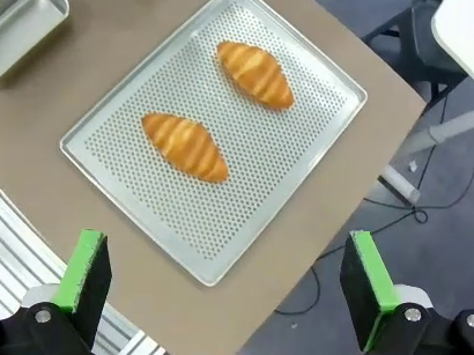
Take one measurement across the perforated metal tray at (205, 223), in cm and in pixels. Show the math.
True size ≈ 30.8 cm
Edge pixels: (141, 62), (291, 193)
Apparent size = √((291 - 141)² + (193 - 62)²) = 199 px
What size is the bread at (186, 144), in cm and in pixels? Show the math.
True size ≈ 12.8 cm
Edge pixels: (160, 113), (217, 181)
Apparent size = √((217 - 160)² + (181 - 113)²) = 89 px
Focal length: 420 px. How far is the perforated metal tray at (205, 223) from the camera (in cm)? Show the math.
Distance = focal length × true size / apparent size = 420 × 30.8 / 199 = 65.0 cm
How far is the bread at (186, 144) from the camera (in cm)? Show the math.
Distance = focal length × true size / apparent size = 420 × 12.8 / 89 = 60.4 cm
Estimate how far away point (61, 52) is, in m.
0.634
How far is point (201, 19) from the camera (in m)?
0.684
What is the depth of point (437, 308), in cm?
151.6
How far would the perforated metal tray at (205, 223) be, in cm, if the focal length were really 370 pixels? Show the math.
Distance = focal length × true size / apparent size = 370 × 30.8 / 199 = 57.3 cm
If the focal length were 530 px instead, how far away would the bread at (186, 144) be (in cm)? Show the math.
Distance = focal length × true size / apparent size = 530 × 12.8 / 89 = 76.2 cm
